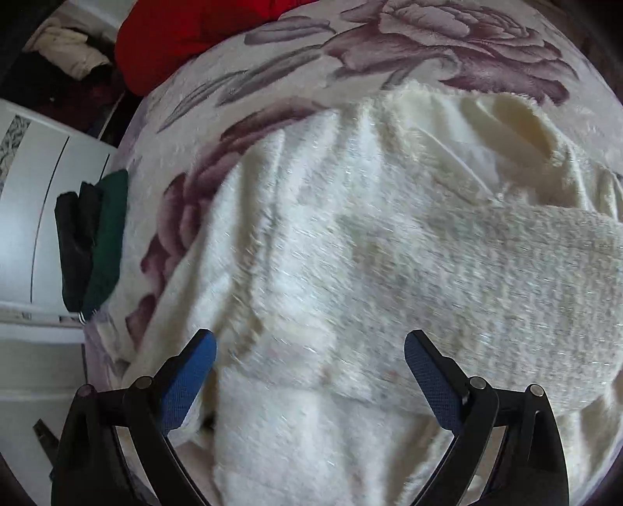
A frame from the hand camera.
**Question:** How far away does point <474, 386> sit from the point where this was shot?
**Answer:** roughly 5.9 cm

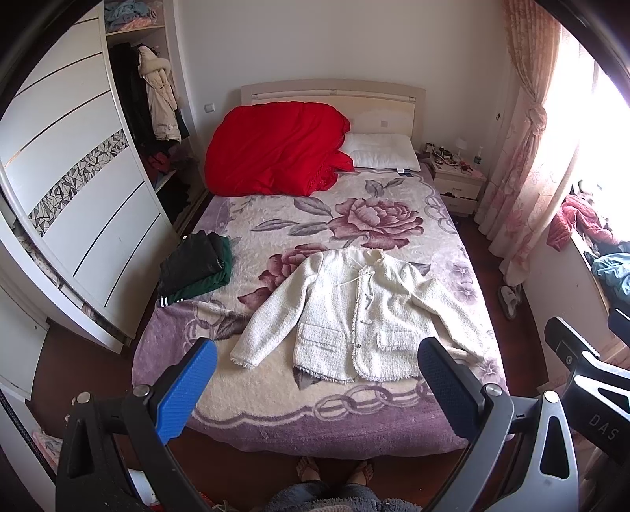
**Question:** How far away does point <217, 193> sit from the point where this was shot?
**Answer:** roughly 131.6 cm

